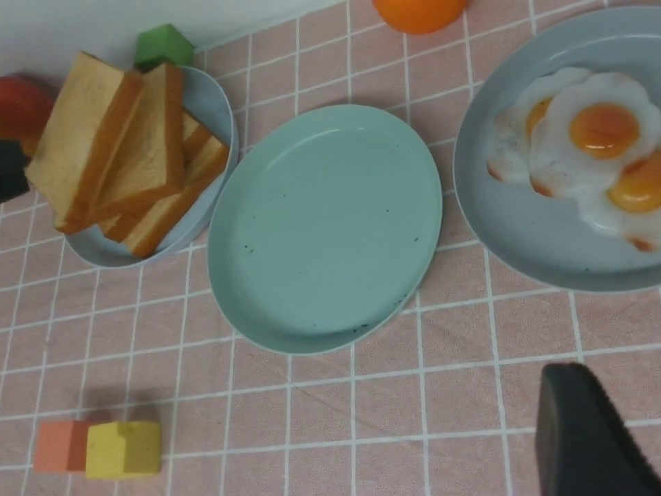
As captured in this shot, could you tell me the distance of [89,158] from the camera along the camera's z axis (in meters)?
0.485

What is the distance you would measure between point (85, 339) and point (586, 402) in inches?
19.80

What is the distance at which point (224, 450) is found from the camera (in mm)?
434

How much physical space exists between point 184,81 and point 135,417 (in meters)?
0.283

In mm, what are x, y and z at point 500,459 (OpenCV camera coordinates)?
(95, 119, 344)

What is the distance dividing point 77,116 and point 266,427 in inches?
11.27

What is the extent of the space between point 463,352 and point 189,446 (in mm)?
209

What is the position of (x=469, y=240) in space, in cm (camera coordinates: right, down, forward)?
(9.0, -0.5, 39.8)

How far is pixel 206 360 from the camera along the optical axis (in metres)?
0.466

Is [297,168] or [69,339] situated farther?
[69,339]

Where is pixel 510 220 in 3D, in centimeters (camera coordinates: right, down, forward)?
(11.3, -1.7, 38.4)

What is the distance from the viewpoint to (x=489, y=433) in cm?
35.2

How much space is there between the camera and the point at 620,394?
32.5 centimetres

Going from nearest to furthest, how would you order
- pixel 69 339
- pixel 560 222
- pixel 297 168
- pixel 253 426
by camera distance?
pixel 560 222
pixel 253 426
pixel 297 168
pixel 69 339

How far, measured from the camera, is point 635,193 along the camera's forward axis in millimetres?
343

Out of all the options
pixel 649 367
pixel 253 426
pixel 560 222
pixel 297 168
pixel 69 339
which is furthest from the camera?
pixel 69 339

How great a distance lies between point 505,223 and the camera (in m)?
0.386

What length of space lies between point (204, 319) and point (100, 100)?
0.615 feet

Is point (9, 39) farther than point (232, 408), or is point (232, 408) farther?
point (9, 39)

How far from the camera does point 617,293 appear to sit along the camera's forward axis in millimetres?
328

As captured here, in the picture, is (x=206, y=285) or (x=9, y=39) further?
(x=9, y=39)

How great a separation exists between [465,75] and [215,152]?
20.2 centimetres

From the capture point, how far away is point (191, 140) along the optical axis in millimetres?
503
